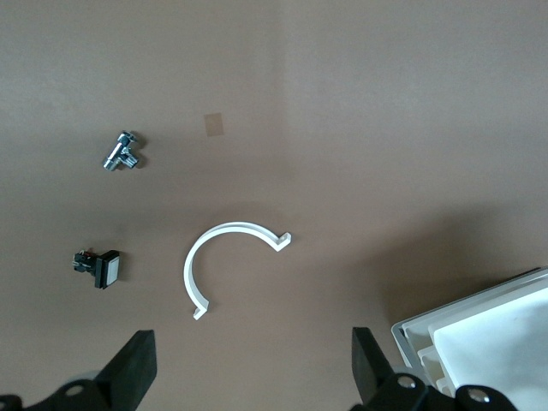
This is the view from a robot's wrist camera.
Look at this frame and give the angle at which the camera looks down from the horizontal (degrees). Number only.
74

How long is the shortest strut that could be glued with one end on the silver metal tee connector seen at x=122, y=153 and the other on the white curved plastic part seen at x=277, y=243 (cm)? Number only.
13.5

